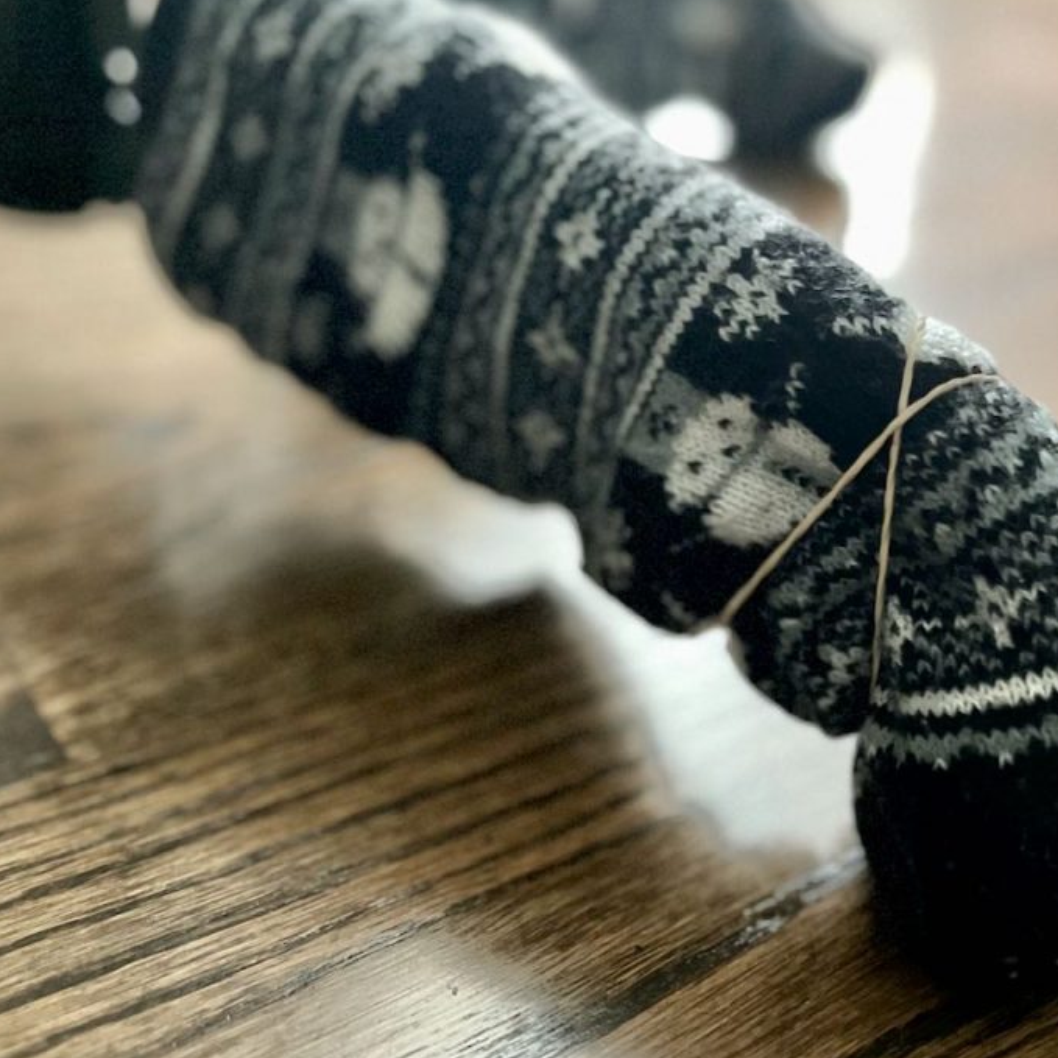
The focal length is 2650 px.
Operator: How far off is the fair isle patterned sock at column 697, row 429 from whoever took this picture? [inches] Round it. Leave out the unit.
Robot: 17
